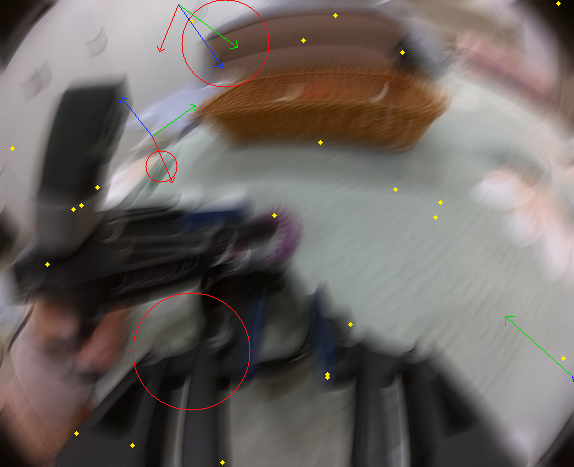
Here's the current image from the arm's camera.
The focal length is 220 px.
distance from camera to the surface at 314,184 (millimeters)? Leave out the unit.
190
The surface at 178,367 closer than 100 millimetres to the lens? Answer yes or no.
Yes
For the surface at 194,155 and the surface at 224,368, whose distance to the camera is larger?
surface at 194,155
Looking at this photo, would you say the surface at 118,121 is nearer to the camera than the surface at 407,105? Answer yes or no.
Yes
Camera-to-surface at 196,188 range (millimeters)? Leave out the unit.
229
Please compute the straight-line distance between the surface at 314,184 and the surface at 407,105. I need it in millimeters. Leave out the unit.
112
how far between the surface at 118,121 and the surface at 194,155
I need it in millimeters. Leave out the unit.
187
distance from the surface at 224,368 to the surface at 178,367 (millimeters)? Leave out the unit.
19
